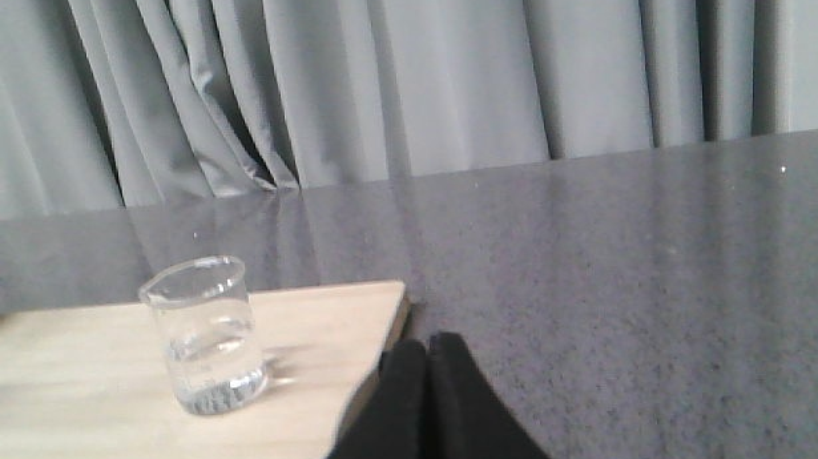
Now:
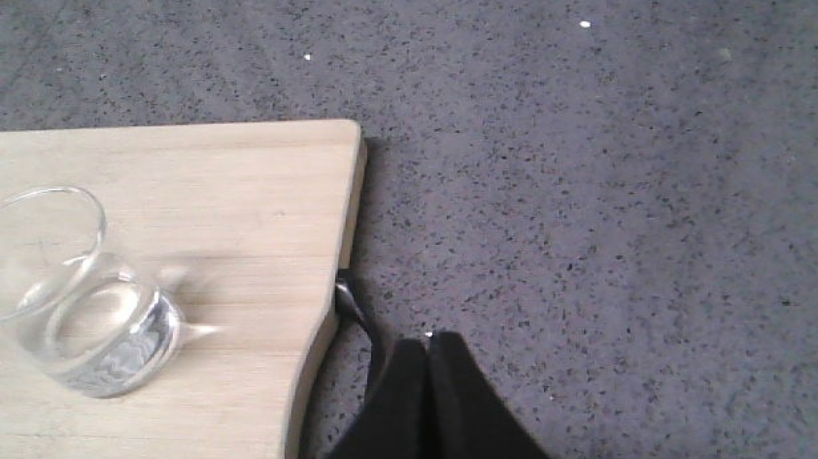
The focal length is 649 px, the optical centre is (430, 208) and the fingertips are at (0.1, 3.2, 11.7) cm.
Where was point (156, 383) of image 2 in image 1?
[245, 409]
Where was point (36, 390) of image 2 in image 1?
[161, 416]
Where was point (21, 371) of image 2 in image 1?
[154, 407]
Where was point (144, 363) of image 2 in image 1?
[241, 391]
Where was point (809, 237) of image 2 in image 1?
[733, 334]
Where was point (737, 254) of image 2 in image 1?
[680, 345]
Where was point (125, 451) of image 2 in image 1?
[220, 440]
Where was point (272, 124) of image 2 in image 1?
[345, 286]
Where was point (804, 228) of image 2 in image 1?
[729, 330]
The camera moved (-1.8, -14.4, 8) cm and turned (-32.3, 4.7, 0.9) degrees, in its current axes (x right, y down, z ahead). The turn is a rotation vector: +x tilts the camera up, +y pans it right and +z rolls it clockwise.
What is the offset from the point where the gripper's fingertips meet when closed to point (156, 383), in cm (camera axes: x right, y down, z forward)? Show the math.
In image 1: (245, 409)
Lens distortion: small
Corrected for the turn = (245, 409) rotated by (32.3, -4.7, -0.9) degrees = (188, 37)
Shift in y = 37 - 383 = -346 px
Pixels from centre = 37 - 208 = -171 px
Depth = (focal length * move down - pixels from centre * move ahead) / shift = (649 * (-14.4) - (-171) * 8) / (-346) = (-9345.6 - (-1368)) / (-346) = -7977.6 / (-346) = 23.1 cm
Right of the camera: about -9.6 cm
Down from the camera: about 6.2 cm
From the fingertips = (right, down, depth) - fingertips = (-9.6, 6.2, 23.1) - (0.1, 3.2, 11.7) = (-9.7, 3.0, 11.4) cm
Between the fingers? no
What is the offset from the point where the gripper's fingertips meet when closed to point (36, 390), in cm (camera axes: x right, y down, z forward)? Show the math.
In image 1: (161, 416)
Lens distortion: small
Corrected for the turn = (161, 416) rotated by (32.3, -4.7, -0.9) degrees = (102, 45)
Shift in y = 45 - 390 = -345 px
Pixels from centre = 45 - 208 = -163 px
Depth = (focal length * move down - pixels from centre * move ahead) / shift = (649 * (-14.4) - (-163) * 8) / (-345) = (-9345.6 - (-1304)) / (-345) = -8041.6 / (-345) = 23.3 cm
Right of the camera = (x - centre x) * depth / focal length = (36 - 430) * 23.3 / 649 = -14.1 cm
Down from the camera = (y - centre y) * depth / focal length = (390 - 208) * 23.3 / 649 = 6.5 cm
From the fingertips = (right, down, depth) - fingertips = (-14.1, 6.5, 23.3) - (0.1, 3.2, 11.7) = (-14.2, 3.3, 11.6) cm
Between the fingers? no
